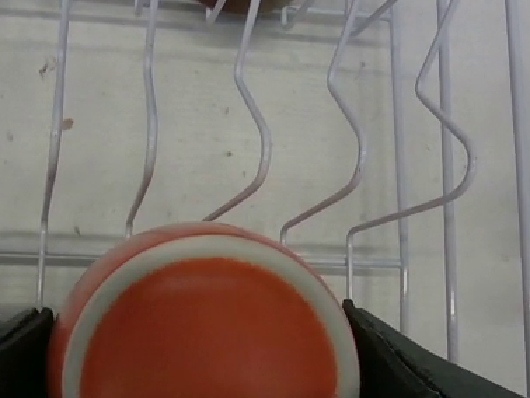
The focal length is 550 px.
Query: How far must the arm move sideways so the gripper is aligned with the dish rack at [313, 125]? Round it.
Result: right by 0.05 meters
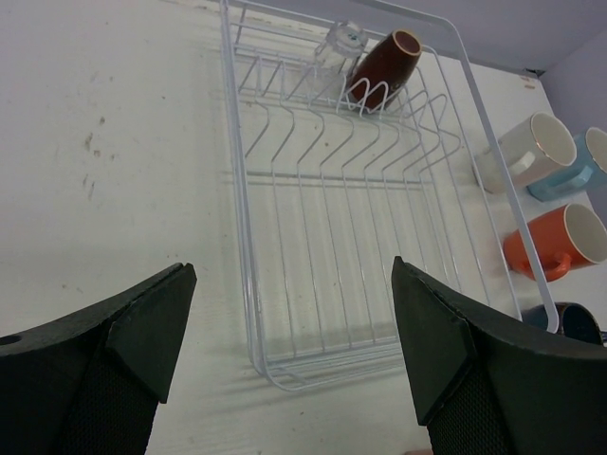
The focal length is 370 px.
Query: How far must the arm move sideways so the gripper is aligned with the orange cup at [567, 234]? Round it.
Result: right by 0.32 meters
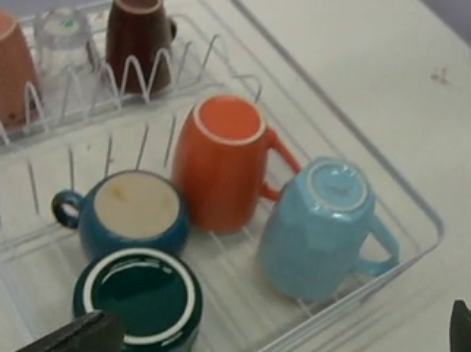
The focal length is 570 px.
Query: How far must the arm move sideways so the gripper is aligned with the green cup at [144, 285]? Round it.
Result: left by 0.10 meters
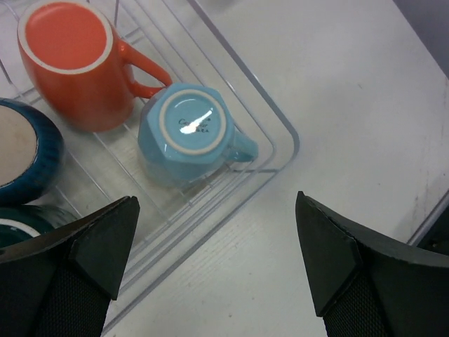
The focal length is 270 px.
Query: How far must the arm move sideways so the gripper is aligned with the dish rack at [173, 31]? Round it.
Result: left by 0.06 meters
